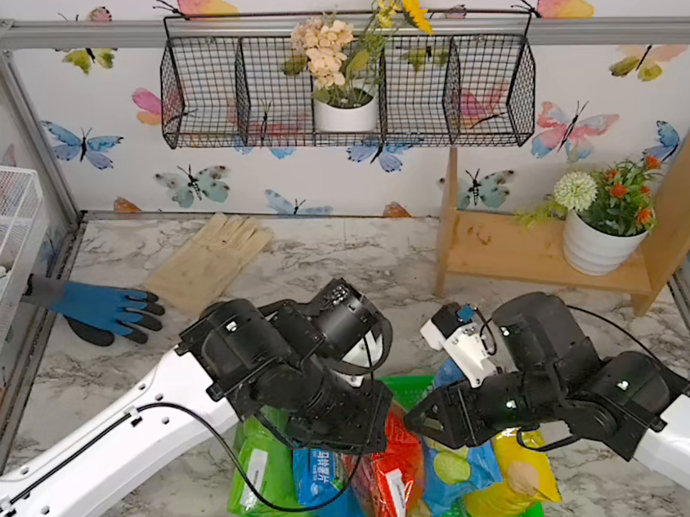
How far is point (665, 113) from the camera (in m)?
1.07
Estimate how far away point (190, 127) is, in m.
1.01
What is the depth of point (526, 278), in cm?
108.4
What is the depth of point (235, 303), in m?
0.49
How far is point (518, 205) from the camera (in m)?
1.18
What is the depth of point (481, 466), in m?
0.71
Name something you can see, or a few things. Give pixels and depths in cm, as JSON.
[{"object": "white pot green plant", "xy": [607, 213], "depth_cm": 97.8}, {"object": "white pot beige flowers", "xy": [345, 92], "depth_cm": 91.4}, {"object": "wooden corner shelf", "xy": [472, 242], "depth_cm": 109.4}]
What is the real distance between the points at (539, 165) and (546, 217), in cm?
20.1
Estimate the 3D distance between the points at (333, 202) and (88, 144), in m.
0.47
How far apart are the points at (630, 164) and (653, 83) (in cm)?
18.6
